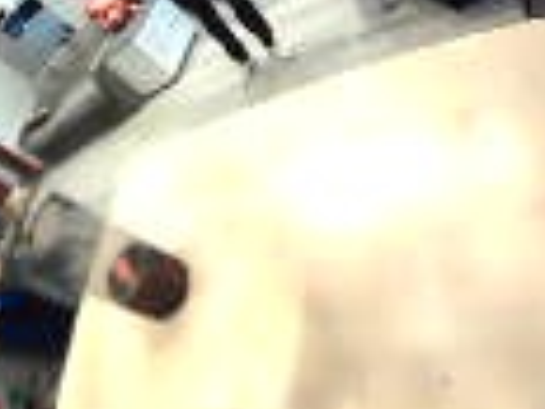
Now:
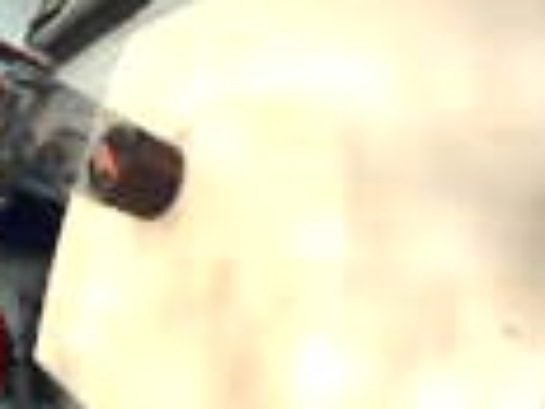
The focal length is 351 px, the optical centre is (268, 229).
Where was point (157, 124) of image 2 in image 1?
[164, 240]
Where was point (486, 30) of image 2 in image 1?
[416, 158]
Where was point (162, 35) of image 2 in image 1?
[165, 157]
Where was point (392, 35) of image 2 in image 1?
[347, 167]
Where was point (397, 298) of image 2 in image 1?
[363, 368]
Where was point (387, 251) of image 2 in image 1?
[354, 334]
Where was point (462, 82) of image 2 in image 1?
[399, 202]
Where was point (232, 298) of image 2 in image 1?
[238, 381]
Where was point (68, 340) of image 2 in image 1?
out of view
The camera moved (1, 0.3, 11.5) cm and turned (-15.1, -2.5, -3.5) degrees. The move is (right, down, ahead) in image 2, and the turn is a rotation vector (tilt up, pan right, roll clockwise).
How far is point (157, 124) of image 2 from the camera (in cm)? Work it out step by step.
Match in image 1: (164, 240)
Lens distortion: too large to triangulate
Estimated depth ≈ 55.6 cm
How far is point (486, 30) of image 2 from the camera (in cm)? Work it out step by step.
Match in image 1: (416, 158)
Lens distortion: too large to triangulate
Estimated depth ≈ 28.6 cm
